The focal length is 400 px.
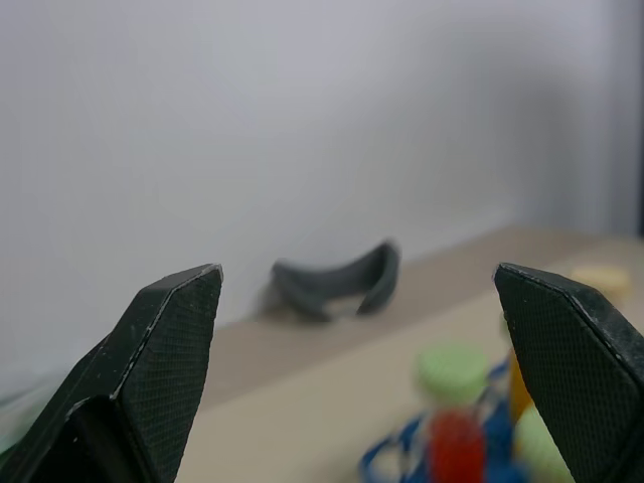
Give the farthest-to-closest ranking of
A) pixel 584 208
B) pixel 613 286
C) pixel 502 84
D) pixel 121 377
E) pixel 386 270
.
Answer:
pixel 584 208, pixel 502 84, pixel 386 270, pixel 613 286, pixel 121 377

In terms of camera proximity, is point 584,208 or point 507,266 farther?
point 584,208

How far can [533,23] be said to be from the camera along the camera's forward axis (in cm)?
78.4

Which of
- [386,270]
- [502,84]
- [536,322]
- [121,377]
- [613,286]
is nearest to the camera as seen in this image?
[121,377]

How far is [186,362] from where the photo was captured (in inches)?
2.99

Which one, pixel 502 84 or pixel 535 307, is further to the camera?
pixel 502 84

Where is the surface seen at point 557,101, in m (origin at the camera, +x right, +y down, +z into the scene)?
(0.499, -0.303, 0.838)

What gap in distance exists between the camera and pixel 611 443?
0.201 feet

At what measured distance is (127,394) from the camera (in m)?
0.057

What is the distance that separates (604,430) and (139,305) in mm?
80

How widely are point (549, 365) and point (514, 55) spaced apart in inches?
34.30

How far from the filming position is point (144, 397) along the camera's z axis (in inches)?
2.41

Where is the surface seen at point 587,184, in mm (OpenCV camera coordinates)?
(618, -138, 923)

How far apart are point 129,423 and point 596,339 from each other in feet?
0.242

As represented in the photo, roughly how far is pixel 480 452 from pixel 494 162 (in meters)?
0.710

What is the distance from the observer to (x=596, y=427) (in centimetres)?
6.4

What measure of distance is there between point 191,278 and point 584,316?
0.074 meters

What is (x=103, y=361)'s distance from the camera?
0.060m

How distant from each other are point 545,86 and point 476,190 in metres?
0.273

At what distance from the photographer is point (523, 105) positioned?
80.5 cm

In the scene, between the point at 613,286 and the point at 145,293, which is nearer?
the point at 145,293

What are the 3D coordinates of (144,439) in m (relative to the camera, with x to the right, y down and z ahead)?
(-0.027, 0.030, 0.061)

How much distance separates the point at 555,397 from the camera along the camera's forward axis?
75 mm
